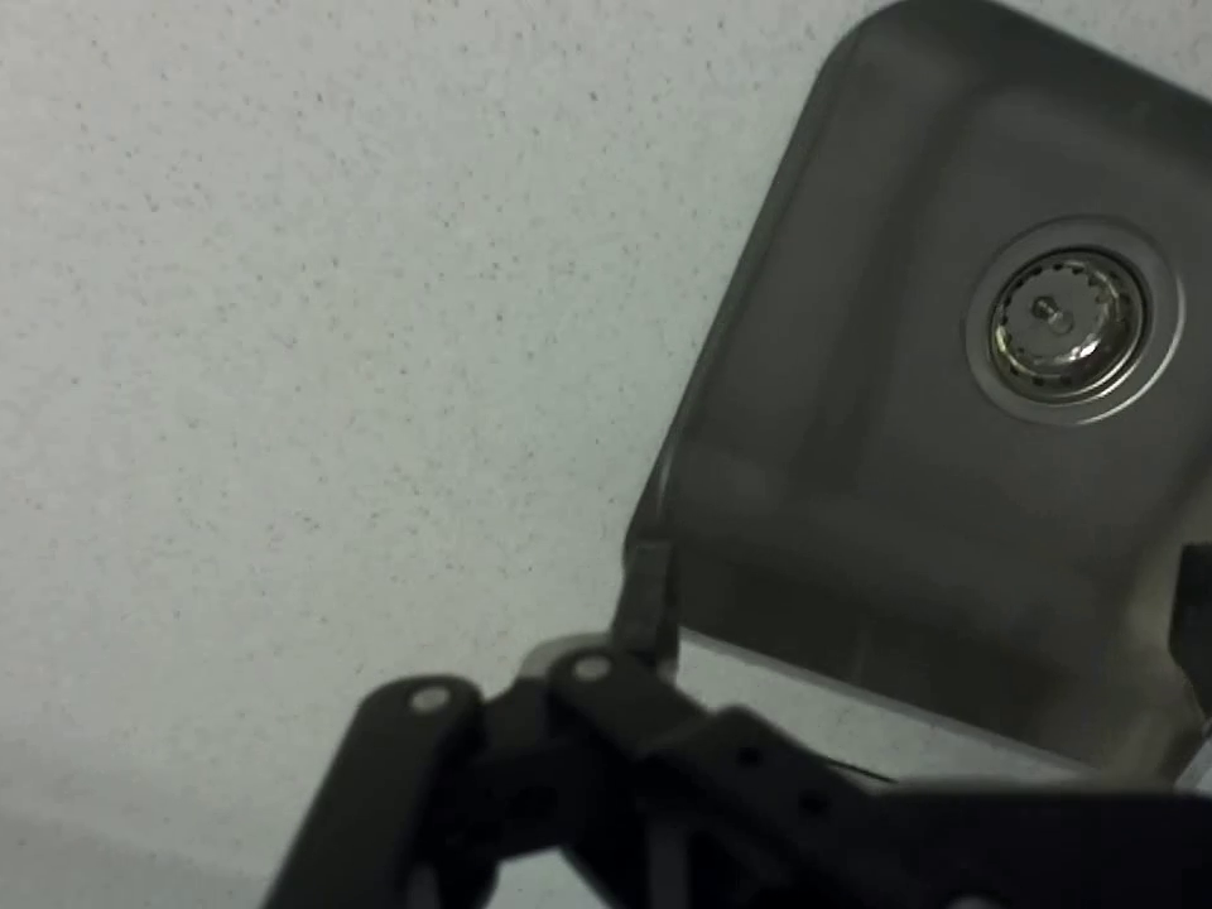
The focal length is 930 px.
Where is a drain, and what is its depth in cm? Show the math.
Pixel: (1071, 311)
Edges: (990, 326), (1143, 326)
Span in pixels = 1143 - 990 = 153 px
Physical span ≈ 8.4 cm
Depth = focal length · physical span / span in pixels = 930 · 8.4 / 153 = 51.1 cm
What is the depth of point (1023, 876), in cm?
8.4
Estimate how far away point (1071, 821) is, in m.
0.091
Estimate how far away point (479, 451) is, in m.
0.357
